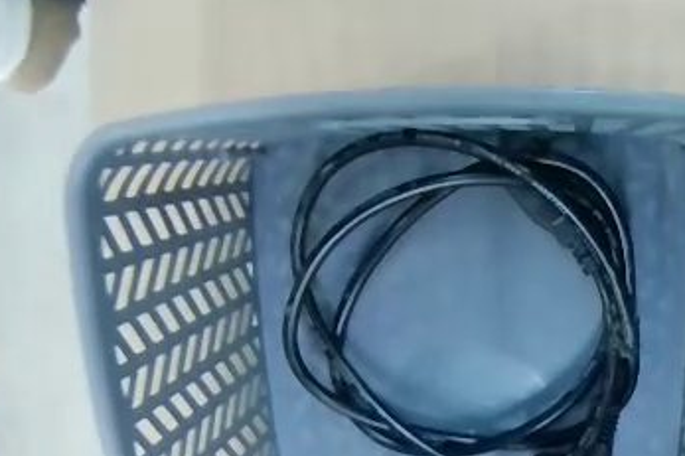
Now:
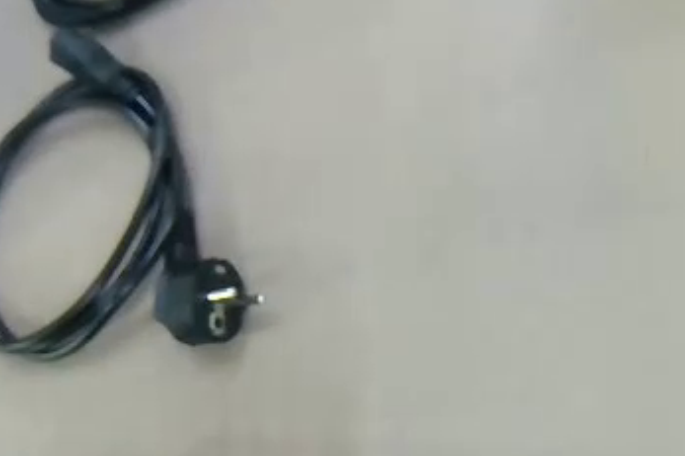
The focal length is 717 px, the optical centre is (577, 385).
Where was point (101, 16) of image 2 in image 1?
out of view
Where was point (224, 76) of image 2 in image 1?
out of view
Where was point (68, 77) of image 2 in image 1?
out of view
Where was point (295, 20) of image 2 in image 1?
out of view
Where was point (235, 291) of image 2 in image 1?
out of view
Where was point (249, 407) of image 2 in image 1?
out of view
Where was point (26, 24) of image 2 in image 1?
out of view
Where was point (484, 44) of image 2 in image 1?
out of view
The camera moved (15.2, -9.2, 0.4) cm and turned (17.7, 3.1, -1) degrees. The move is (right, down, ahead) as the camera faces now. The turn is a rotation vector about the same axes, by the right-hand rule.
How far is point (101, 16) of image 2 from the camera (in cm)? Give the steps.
In image 1: out of view, so can't triangulate
Estimated depth: about 28.0 cm
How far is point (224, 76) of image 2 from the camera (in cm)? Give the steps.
In image 1: out of view, so can't triangulate
Estimated depth: about 29.5 cm
